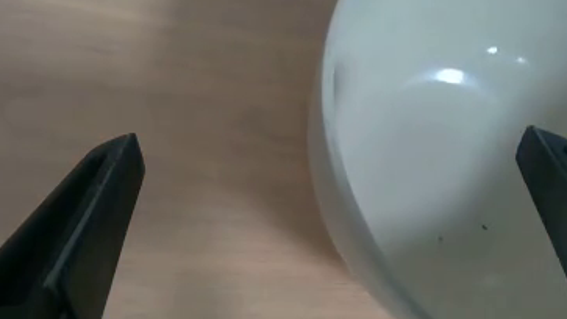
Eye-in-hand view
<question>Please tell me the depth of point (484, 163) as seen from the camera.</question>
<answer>Somewhere near 19.6 cm.</answer>
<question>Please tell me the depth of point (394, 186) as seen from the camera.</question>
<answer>Somewhere near 19.0 cm.</answer>
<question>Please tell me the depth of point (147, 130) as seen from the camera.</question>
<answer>Somewhere near 18.1 cm.</answer>
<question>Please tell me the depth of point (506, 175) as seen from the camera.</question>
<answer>Somewhere near 19.4 cm.</answer>
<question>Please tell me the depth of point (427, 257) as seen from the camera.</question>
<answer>Somewhere near 18.6 cm.</answer>
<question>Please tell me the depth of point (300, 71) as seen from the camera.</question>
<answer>Somewhere near 20.1 cm.</answer>
